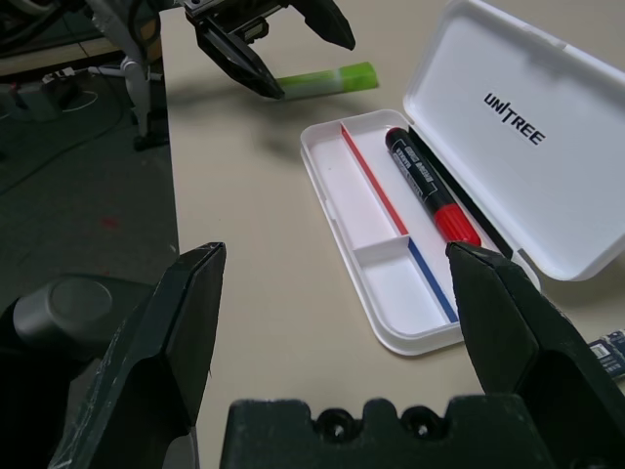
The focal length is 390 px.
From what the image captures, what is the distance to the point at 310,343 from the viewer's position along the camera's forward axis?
19.8 centimetres

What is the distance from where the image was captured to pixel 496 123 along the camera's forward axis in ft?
0.766

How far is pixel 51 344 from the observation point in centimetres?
35.8

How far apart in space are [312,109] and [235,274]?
190 millimetres

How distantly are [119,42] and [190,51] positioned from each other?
1.186 meters

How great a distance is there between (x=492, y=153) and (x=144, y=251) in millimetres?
1213

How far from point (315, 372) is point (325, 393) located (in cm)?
1.1

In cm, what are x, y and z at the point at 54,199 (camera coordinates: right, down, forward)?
(-97.5, -13.4, 148.4)

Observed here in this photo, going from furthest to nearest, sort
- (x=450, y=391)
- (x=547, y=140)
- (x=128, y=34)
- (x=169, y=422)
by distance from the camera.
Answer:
(x=128, y=34) > (x=547, y=140) > (x=450, y=391) > (x=169, y=422)

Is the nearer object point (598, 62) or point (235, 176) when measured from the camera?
point (598, 62)

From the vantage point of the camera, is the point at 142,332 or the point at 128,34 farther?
the point at 128,34

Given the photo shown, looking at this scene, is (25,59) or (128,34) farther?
(25,59)

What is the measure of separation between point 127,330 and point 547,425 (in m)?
0.087

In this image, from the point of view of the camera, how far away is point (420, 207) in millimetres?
250

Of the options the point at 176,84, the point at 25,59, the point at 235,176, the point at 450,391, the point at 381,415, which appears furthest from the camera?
the point at 25,59

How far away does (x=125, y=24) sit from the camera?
137.7 centimetres

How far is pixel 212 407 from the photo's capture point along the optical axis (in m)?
0.180

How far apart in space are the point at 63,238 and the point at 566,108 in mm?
1500

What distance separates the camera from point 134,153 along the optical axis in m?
1.632

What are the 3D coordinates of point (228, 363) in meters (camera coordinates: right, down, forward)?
(-0.039, 0.065, 0.195)

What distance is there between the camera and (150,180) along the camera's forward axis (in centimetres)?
149.9

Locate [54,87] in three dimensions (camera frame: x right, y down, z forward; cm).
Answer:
(-127.8, -74.7, 194.2)

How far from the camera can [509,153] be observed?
0.734 feet
